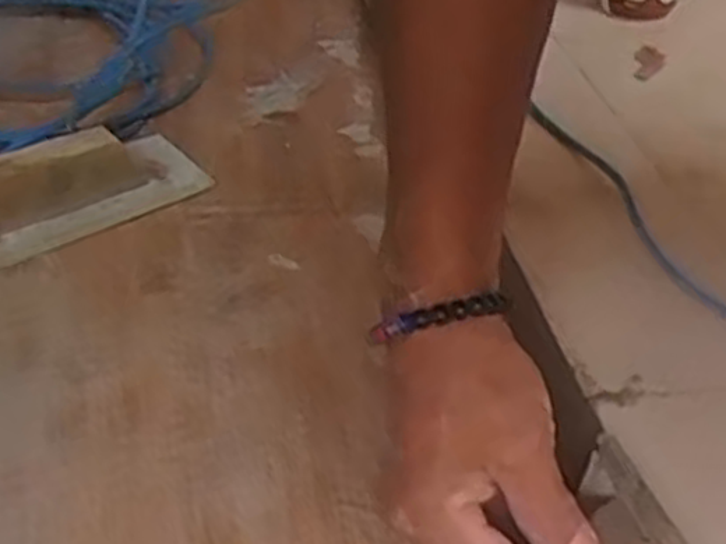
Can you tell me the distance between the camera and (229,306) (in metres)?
0.557

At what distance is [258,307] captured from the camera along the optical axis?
1.830 feet

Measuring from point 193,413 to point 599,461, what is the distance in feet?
0.658

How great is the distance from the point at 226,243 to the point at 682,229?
27.2 centimetres

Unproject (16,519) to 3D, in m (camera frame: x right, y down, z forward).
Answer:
(-0.157, 0.112, 0.427)

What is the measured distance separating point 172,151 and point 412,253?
34.9 centimetres

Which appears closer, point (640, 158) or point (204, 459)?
point (204, 459)

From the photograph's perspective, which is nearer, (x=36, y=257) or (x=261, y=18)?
(x=36, y=257)

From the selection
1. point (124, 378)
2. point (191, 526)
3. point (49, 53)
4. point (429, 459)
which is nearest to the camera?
point (429, 459)

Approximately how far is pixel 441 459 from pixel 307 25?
1.965 ft

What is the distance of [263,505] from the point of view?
1.453 ft

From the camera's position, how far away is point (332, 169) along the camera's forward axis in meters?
0.679

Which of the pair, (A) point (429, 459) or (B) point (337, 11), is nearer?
(A) point (429, 459)

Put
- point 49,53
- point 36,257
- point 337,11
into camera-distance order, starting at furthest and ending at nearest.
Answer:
point 337,11 > point 49,53 > point 36,257

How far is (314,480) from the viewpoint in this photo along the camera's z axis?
1.499 ft

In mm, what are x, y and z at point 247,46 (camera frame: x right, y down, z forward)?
(-99, -193, 817)

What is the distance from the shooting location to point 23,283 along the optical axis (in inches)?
21.81

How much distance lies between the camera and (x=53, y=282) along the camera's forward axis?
21.96 inches

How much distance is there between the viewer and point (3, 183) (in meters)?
0.567

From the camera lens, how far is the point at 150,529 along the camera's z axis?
1.402 ft

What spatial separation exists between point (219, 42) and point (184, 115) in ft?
0.352

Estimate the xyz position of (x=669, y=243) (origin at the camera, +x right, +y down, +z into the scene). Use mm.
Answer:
(169, -16, 538)

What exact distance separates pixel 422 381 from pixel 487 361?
0.026m
